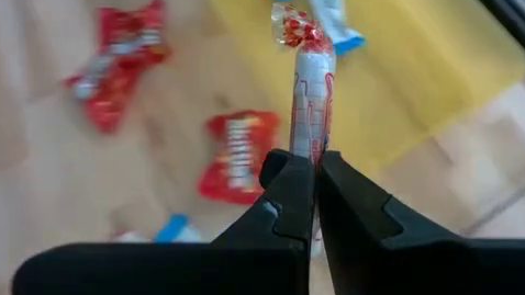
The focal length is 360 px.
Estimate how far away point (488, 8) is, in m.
0.361
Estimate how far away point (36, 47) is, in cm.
35.2
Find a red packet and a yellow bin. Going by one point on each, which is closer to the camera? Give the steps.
Red packet: pixel (243, 129), depth ~ 30.2 cm
Yellow bin: pixel (440, 58), depth ~ 34.3 cm
Comparison: 30.2 < 34.3
Closer to the camera: red packet
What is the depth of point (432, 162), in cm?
30.9
